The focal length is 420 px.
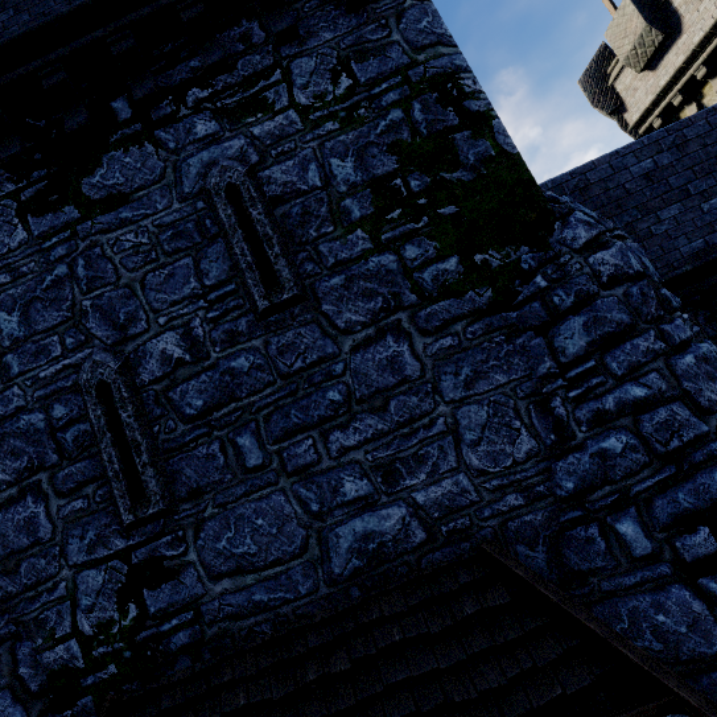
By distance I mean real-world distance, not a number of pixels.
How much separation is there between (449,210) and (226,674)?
18.3 feet

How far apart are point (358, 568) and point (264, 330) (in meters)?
2.86

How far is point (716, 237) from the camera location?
304 inches

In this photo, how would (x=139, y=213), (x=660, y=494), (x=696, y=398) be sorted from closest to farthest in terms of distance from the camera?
(x=660, y=494)
(x=696, y=398)
(x=139, y=213)

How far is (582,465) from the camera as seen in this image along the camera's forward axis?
14.3 ft

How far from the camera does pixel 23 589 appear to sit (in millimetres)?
4616

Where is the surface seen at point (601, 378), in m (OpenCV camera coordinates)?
(2.50, 0.22, 4.49)

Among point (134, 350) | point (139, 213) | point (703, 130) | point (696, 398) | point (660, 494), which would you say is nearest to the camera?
point (660, 494)

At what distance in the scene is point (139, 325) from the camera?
5.11 metres

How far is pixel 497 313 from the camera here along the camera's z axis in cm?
487

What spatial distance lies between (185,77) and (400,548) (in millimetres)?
6561

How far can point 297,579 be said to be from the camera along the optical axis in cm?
447

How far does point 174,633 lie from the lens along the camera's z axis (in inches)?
175

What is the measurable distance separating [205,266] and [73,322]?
5.99 feet

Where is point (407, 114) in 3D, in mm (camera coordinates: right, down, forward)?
(595, -3025, 5396)

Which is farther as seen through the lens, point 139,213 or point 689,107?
point 689,107

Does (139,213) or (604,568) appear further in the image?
(139,213)

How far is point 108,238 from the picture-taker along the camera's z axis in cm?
536

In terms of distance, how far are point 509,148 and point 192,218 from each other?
13.1ft

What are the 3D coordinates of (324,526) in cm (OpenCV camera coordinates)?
(-38, 184, 455)

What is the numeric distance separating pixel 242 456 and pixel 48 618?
2864 mm

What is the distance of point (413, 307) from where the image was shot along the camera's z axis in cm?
494

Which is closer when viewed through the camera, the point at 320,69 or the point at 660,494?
the point at 660,494
